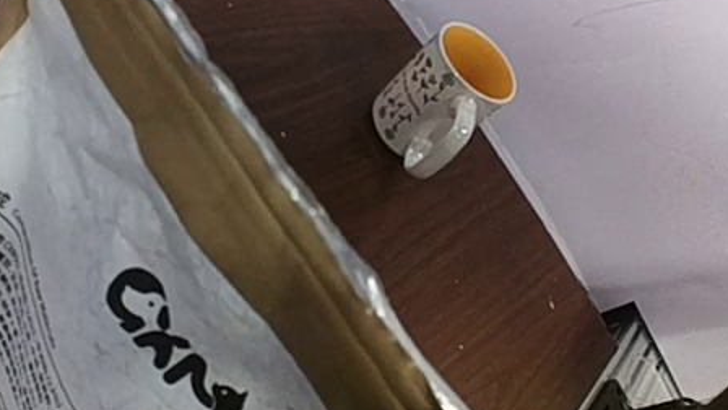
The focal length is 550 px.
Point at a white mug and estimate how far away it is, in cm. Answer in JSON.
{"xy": [428, 130], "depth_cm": 48.9}
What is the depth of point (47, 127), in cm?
12.0
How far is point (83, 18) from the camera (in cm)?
10.3
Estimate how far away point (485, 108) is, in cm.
45.4
